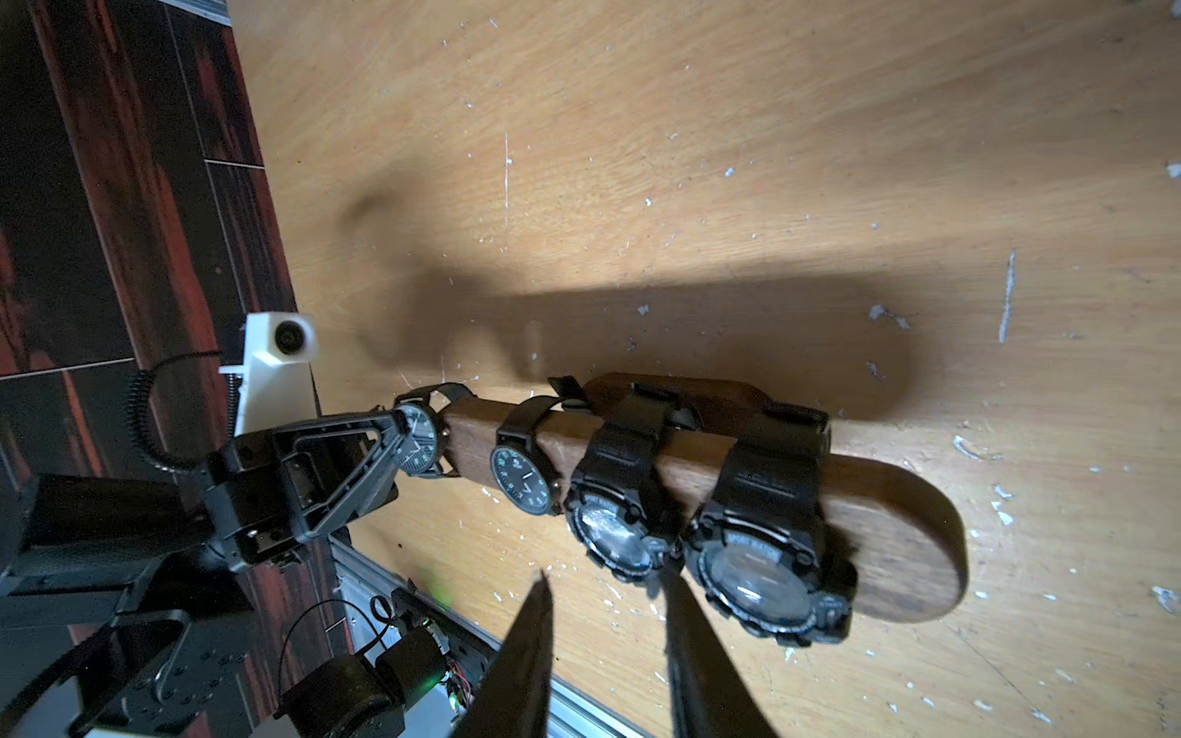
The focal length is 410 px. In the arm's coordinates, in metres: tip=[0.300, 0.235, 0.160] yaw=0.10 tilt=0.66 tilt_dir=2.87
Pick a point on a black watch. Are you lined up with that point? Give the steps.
Black watch: at (526, 475)
Going straight down, the gripper lands at: (600, 601)
Gap right in the image ≈ -0.088 m
Gap up in the image ≈ -0.023 m (measured in the arm's xy plane; from this camera angle, the point appears above the landing spot)
Image right, in the arm's axes = (cos(yaw), sin(yaw)) = (cos(0.10), sin(0.10)) = (0.995, 0.100)
Image up, in the arm's axes = (-sin(yaw), cos(yaw)) = (-0.100, 0.995)
Move = gap right · image right + gap up · image up = -0.088 · (0.995, 0.100) + (-0.023) · (-0.100, 0.995) = (-0.085, -0.032) m
Goal = tip + move = (0.300, 0.235) + (-0.085, -0.032) = (0.215, 0.203) m
Distance to move = √((-0.085)² + (-0.032)²) = 0.091 m
Lined up (within 0.02 m)? 0.091 ≥ 0.02, so no
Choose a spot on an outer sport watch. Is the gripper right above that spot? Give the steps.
Outer sport watch: at (764, 570)
Going straight down, the gripper lands at: (600, 601)
Gap right in the image ≈ 0.024 m
Gap up in the image ≈ -0.015 m (measured in the arm's xy plane; from this camera angle, the point appears above the landing spot)
Image right, in the arm's axes = (cos(yaw), sin(yaw)) = (cos(0.10), sin(0.10)) = (0.995, 0.100)
Image up, in the arm's axes = (-sin(yaw), cos(yaw)) = (-0.100, 0.995)
Move = gap right · image right + gap up · image up = 0.024 · (0.995, 0.100) + (-0.015) · (-0.100, 0.995) = (0.025, -0.013) m
Goal = tip + move = (0.300, 0.235) + (0.025, -0.013) = (0.325, 0.222) m
Distance to move = √(0.025² + (-0.013)²) = 0.028 m
Lined up (within 0.02 m)? 0.028 ≥ 0.02, so no
